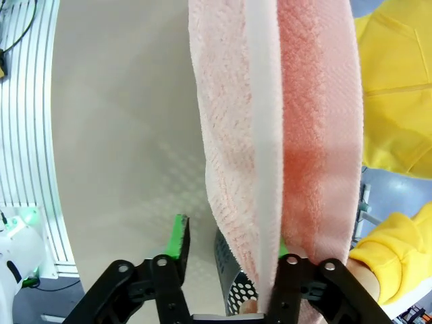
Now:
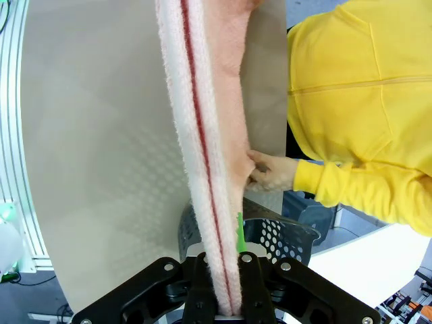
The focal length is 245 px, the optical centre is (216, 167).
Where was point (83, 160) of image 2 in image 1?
[118, 167]
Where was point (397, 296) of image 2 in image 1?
[411, 308]
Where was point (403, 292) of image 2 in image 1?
[418, 304]
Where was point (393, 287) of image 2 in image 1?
[412, 299]
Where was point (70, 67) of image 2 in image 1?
[106, 69]
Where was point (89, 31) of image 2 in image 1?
[127, 32]
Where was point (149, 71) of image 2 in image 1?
[191, 77]
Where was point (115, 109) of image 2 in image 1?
[155, 114]
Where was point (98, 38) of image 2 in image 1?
[137, 40]
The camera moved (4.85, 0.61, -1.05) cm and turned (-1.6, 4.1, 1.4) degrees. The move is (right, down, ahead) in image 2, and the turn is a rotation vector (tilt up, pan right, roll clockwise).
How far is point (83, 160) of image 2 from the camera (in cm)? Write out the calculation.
Same point in image 1: (118, 167)
Lens distortion: too large to triangulate
Depth by eye ≈ 44.7 cm
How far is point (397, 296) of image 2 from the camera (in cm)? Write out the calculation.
Same point in image 1: (411, 308)
Lens distortion: too large to triangulate
Depth by eye ≈ 245.4 cm
